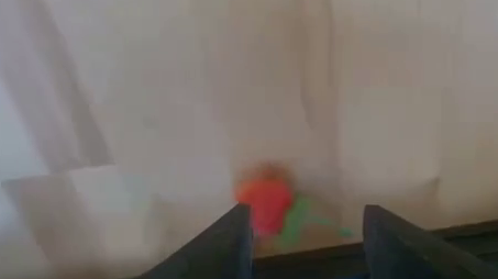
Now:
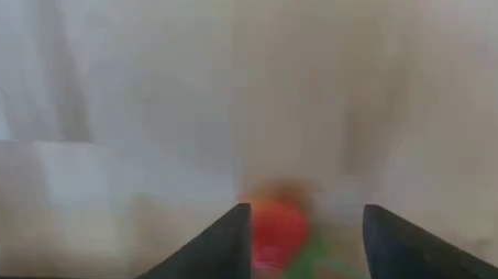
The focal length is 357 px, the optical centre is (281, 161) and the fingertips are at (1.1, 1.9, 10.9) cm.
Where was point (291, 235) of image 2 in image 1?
[282, 205]
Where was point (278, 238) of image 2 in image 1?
[271, 210]
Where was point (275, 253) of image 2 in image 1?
[270, 222]
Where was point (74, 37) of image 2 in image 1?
[83, 74]
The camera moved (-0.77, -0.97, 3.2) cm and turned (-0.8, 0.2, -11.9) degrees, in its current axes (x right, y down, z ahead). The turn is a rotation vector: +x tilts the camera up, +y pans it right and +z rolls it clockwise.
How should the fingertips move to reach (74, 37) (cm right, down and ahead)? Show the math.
Same point in image 1: (83, 74)
Lens distortion: small
Corrected for the turn = (83, 74) rotated by (0.8, -0.2, 11.9) degrees = (103, 29)
Disparity in x = 103 − 74 = 29 px
Pixels from centre = 103 − 281 = -178 px
Depth = (focal length × move right − pixels from centre × move ahead) ÷ disparity = (357 × (-0.77) − (-178) × 3.2) ÷ 29 = (-274.89 − (-569.6)) ÷ 29 = 294.71 ÷ 29 = 10.2 cm
Right of the camera = (x − centre x) × depth ÷ focal length = (74 − 281) × 10.2 ÷ 357 = -5.9 cm
Down from the camera = (y − centre y) × depth ÷ focal length = (37 − 161) × 10.2 ÷ 357 = -3.5 cm
Offset = (right, down, depth) − fingertips = (-5.9, -3.5, 10.2) − (1.1, 1.9, 10.9) = (-7.0, -5.4, -0.7) cm
Between the fingers? no
